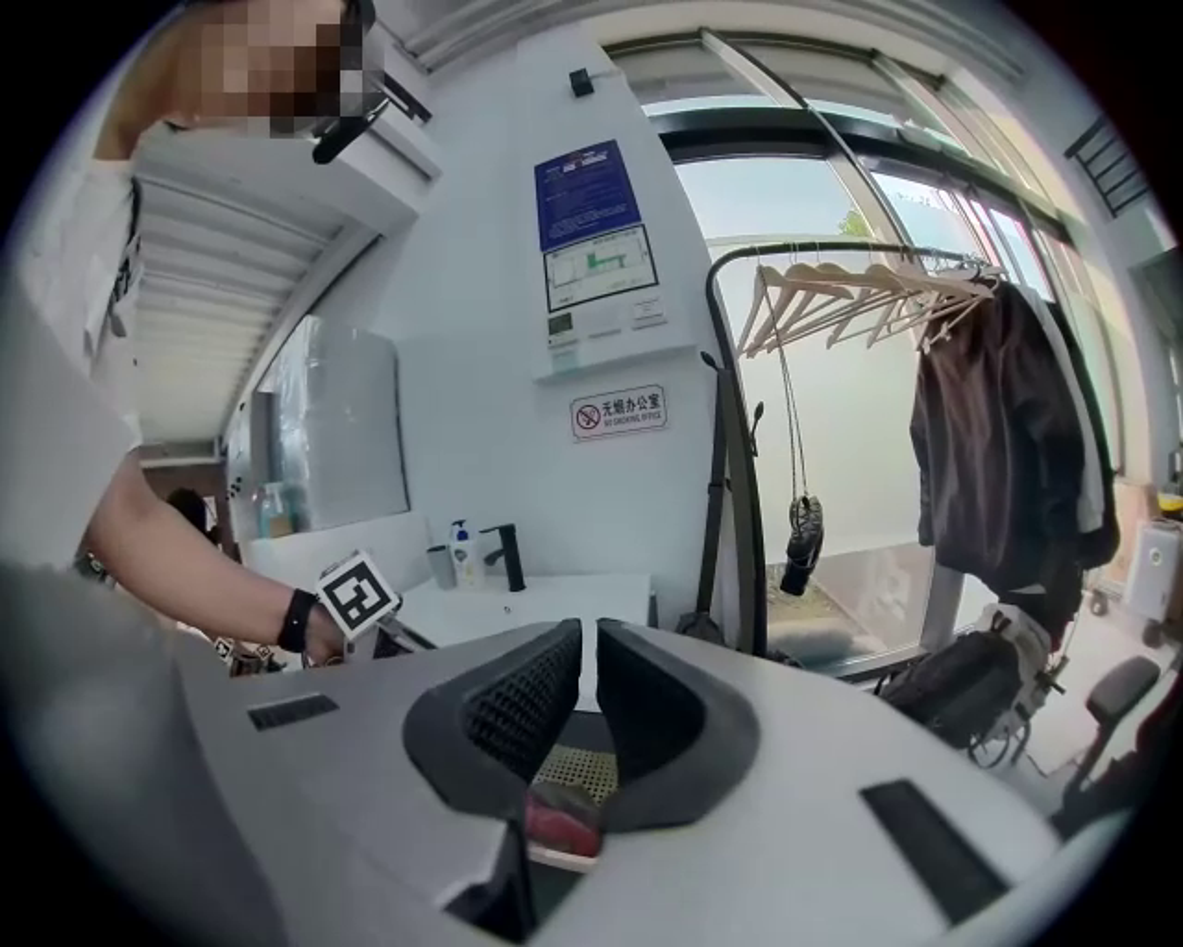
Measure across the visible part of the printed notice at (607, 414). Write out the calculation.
Real span ≈ 24.7 cm
Opposite edges: (572, 420), (665, 405)
Span in pixels = √((665 − 572)² + (420 − 405)²) = 94 px
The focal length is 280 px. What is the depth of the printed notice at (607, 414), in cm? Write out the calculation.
Depth = focal length × real span / span in pixels = 280 × 24.7 / 94 = 73.6 cm
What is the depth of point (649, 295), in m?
0.62
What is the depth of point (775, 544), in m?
0.81
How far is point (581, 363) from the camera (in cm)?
67.8
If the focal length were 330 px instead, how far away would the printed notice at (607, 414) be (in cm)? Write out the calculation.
Depth = focal length × real span / span in pixels = 330 × 24.7 / 94 = 86.7 cm
